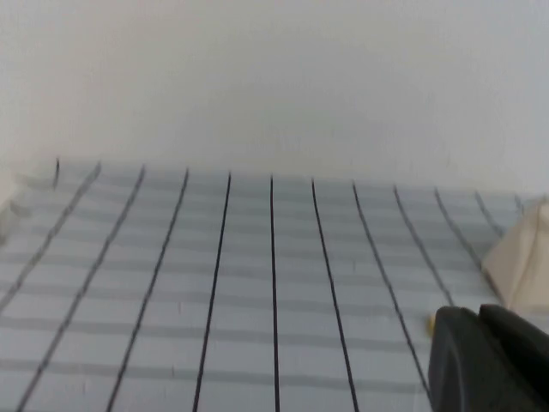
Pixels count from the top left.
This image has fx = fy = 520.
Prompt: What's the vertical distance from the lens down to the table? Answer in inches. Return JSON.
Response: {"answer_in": 10.3}

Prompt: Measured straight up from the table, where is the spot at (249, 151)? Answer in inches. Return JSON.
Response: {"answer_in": 0.6}

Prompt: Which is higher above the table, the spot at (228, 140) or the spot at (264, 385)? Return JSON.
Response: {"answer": "spot at (228, 140)"}

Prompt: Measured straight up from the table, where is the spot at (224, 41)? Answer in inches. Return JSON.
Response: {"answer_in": 5.5}

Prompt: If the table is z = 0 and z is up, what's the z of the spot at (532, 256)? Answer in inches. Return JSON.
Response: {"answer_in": 2.0}

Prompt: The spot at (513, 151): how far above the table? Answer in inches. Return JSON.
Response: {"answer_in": 1.7}

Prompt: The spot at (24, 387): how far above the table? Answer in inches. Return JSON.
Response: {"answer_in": 0.0}

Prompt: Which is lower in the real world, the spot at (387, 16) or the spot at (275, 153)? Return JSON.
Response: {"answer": "spot at (275, 153)"}

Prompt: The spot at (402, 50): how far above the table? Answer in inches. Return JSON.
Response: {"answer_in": 5.9}

